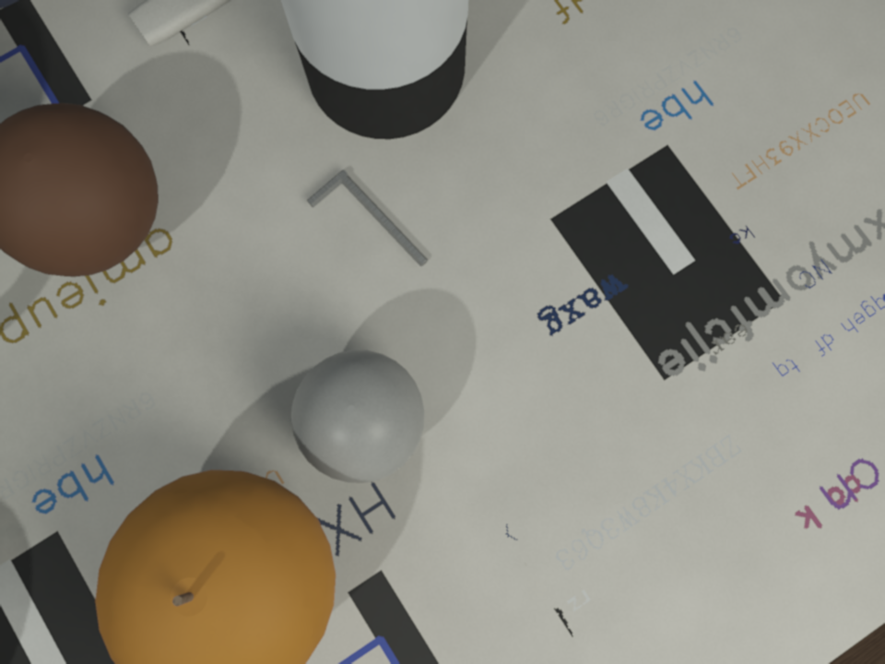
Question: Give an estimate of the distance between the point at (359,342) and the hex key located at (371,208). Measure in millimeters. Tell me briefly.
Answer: Somewhere around 49 millimetres.

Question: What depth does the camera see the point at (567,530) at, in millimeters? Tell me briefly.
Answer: Looks like 294 millimetres.

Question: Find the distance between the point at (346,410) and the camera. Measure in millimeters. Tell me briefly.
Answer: Its depth is about 260 millimetres.

